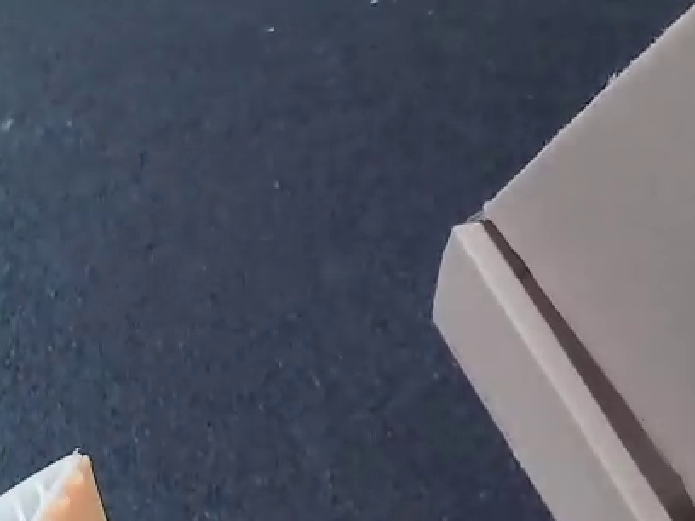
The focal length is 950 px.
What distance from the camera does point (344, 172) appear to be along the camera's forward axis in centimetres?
28.3

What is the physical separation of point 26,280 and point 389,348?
0.379 ft

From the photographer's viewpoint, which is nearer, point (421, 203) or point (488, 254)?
point (488, 254)

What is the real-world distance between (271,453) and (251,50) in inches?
5.03

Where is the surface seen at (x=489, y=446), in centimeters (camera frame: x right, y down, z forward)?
(4.0, 5.2, 25.9)

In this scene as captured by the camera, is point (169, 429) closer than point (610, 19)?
Yes

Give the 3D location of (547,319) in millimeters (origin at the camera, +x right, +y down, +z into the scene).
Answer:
(43, 12, 198)

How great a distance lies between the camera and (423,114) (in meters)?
0.288

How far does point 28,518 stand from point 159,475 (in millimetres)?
151

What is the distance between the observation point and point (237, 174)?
0.929 feet

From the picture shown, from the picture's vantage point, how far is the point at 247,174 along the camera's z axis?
0.929 feet

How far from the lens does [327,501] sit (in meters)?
0.256

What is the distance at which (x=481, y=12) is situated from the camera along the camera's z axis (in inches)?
11.73

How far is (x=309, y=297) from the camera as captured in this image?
0.272 meters

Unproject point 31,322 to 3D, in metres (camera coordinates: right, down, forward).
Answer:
(-0.099, 0.017, 0.272)

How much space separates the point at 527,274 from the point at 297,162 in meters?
0.103

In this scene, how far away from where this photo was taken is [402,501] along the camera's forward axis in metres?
0.255

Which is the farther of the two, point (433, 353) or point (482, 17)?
point (482, 17)

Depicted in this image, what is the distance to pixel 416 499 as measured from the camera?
25.6cm

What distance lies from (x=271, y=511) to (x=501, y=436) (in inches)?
2.70

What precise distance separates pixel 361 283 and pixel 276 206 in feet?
0.115

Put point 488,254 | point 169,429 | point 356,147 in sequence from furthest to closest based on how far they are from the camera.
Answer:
point 356,147
point 169,429
point 488,254

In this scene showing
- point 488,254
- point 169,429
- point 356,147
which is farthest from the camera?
point 356,147
